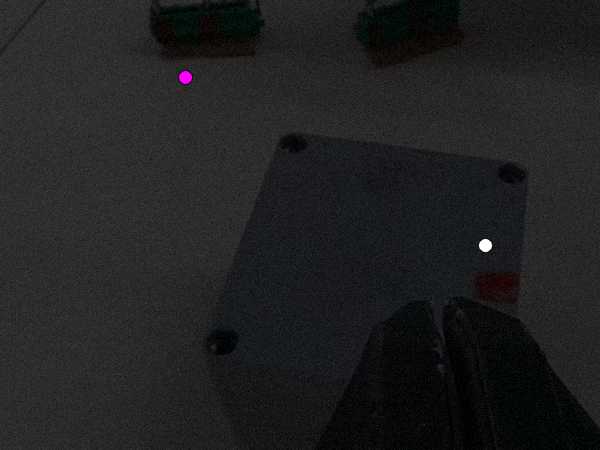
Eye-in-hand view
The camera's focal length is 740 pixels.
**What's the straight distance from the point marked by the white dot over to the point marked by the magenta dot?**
~0.183 m.

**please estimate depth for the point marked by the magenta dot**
~0.325 m.

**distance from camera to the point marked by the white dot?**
~0.186 m.

